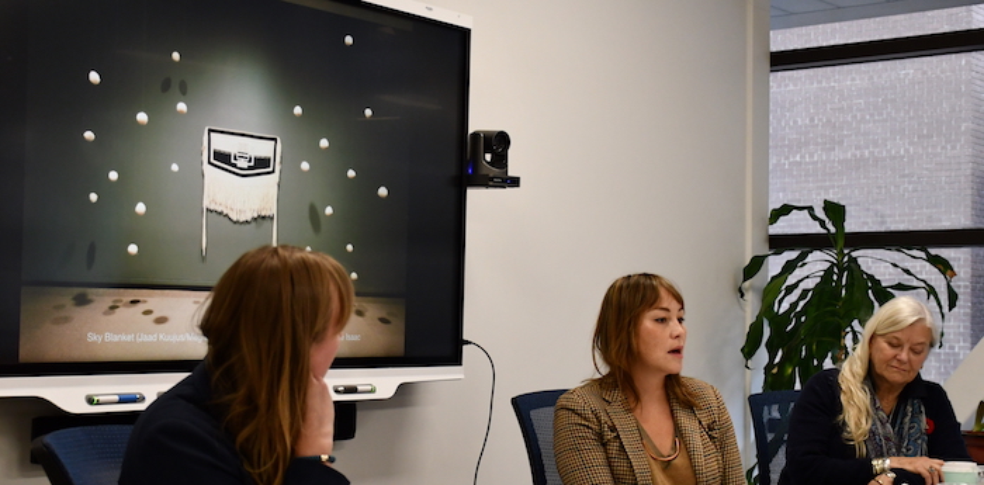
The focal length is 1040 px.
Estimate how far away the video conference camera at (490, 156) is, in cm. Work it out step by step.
Edges: (494, 130), (494, 188)
True size: about 20.9 cm
Size in the image = 188 - 130 = 58 px
Distance = focal length * true size / size in the image = 1040 * 20.9 / 58 = 374.8 cm
